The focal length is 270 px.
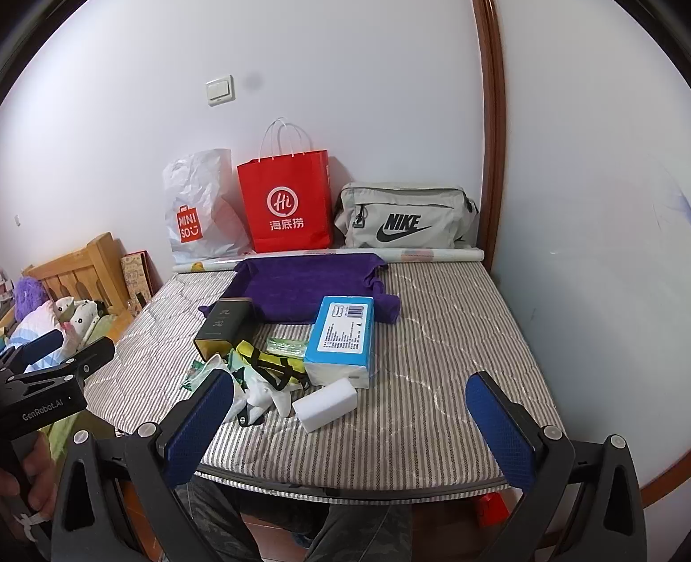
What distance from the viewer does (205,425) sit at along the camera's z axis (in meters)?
0.080

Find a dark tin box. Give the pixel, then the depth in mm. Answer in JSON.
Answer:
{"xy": [223, 326], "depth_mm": 430}

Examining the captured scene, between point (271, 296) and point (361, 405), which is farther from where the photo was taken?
point (271, 296)

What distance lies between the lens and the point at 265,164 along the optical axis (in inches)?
25.60

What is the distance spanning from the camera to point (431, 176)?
0.765 meters

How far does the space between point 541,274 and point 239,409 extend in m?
0.700

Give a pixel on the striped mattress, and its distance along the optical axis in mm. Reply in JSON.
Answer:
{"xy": [456, 346], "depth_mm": 445}

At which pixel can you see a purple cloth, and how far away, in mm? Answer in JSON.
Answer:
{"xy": [308, 288], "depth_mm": 617}

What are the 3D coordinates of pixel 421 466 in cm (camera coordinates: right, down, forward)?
(9.4, 22.9, 27.5)

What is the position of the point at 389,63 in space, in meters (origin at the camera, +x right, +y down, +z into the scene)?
(0.119, -0.619, 0.590)

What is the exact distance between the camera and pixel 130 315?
0.857 meters

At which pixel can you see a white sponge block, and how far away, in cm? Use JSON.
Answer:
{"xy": [324, 404], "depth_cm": 31.5}

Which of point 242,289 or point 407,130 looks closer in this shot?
point 242,289

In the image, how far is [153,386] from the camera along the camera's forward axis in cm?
38.9

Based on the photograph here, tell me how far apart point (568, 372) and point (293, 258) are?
0.713 m

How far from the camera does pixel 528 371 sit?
0.374m

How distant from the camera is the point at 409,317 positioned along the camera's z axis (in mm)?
518

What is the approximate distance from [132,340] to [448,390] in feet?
2.207

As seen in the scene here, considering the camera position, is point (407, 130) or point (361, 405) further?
point (407, 130)

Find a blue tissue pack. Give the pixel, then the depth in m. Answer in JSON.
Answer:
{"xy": [342, 336], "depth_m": 0.399}

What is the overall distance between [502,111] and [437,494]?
0.901 m

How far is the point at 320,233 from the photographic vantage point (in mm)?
748
